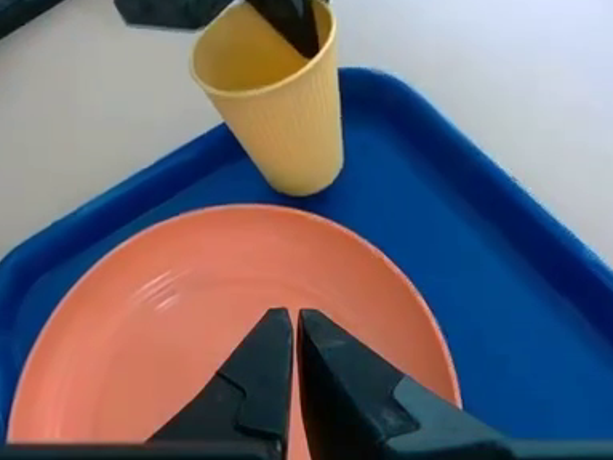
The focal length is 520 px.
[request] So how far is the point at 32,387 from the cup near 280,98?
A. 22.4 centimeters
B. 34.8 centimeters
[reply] A
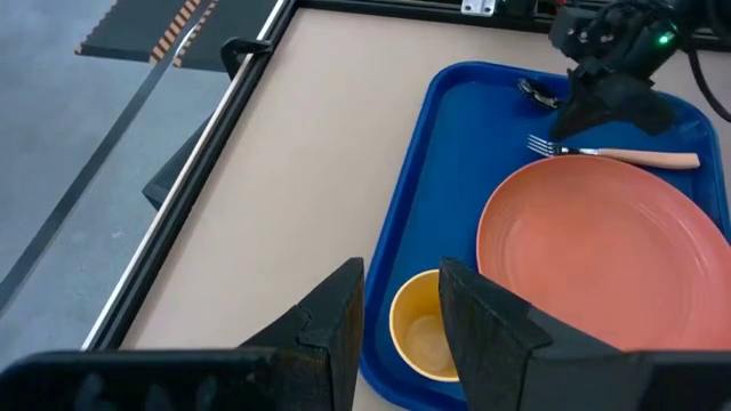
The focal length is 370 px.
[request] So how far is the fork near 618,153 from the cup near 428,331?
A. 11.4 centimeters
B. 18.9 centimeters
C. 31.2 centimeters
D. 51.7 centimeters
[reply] C
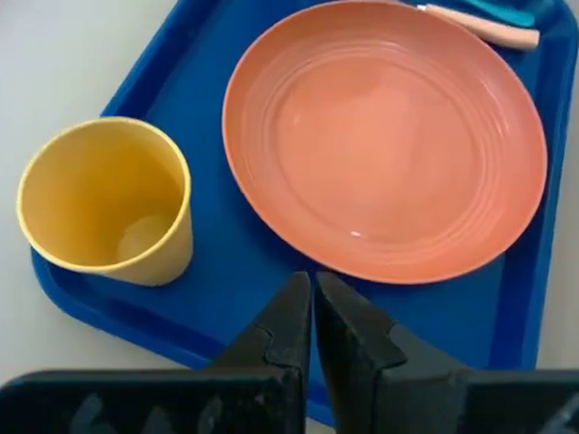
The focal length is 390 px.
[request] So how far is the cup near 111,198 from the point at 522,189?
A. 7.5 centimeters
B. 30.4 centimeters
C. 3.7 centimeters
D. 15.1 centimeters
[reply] B
